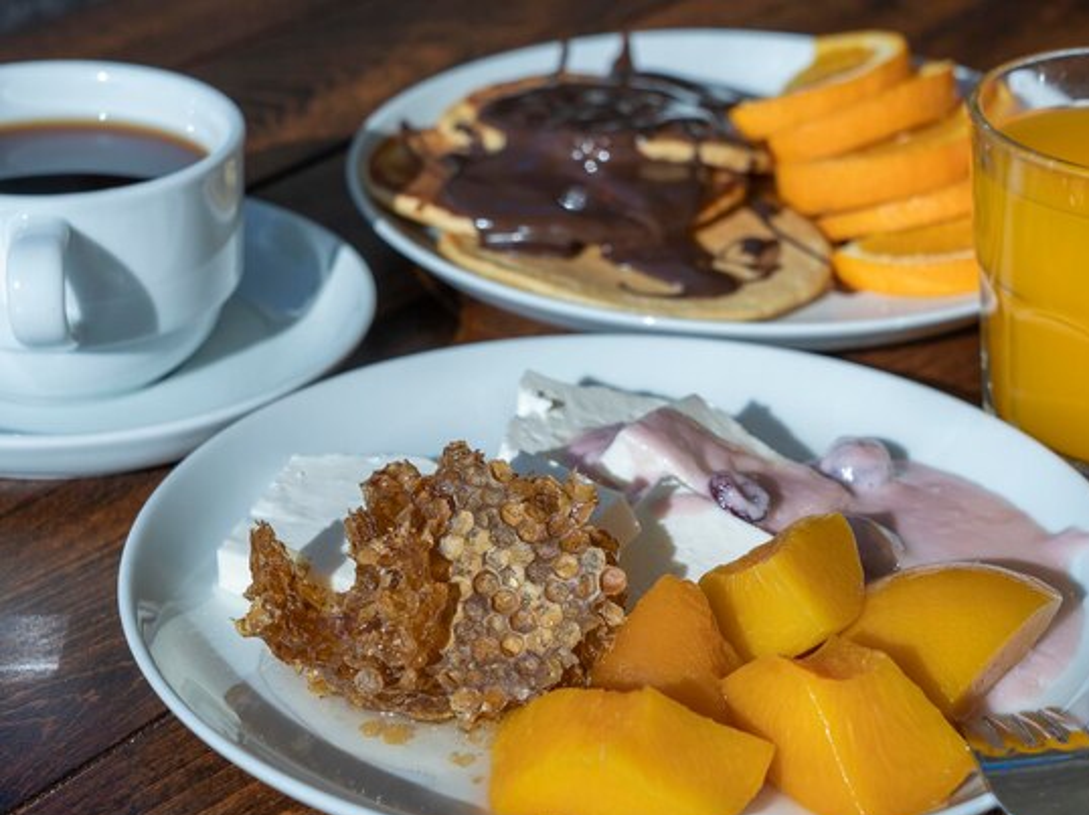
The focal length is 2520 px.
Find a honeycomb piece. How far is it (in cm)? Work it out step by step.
Position in the image: (448, 593)
Endpoints: (237, 625), (614, 565)
Size in the image = sqrt((614 - 237)^2 + (625 - 565)^2) = 382 px
Physical size ≈ 8.7 cm
Distance = focal length * physical size / size in the image = 2520 * 8.7 / 382 = 57.4 cm
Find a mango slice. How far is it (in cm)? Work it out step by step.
Position in the image: (849, 735)
Endpoints: (731, 674), (954, 789)
Size in the image = sqrt((954 - 731)^2 + (789 - 674)^2) = 251 px
Physical size ≈ 5.4 cm
Distance = focal length * physical size / size in the image = 2520 * 5.4 / 251 = 54.2 cm
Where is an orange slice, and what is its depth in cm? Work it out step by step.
Position in the image: (879, 170)
Endpoints: (780, 197), (966, 146)
Size in the image = sqrt((966 - 780)^2 + (197 - 146)^2) = 193 px
Physical size ≈ 6.0 cm
Distance = focal length * physical size / size in the image = 2520 * 6.0 / 193 = 78.3 cm
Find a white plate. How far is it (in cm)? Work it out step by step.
Position in the image: (689, 61)
Endpoints: (385, 104), (974, 304)
Size in the image = sqrt((974 - 385)^2 + (304 - 104)^2) = 622 px
Physical size ≈ 21.0 cm
Distance = focal length * physical size / size in the image = 2520 * 21.0 / 622 = 85.1 cm
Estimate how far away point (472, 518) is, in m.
0.577
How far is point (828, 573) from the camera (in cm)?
58.3
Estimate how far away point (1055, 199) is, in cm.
65.7
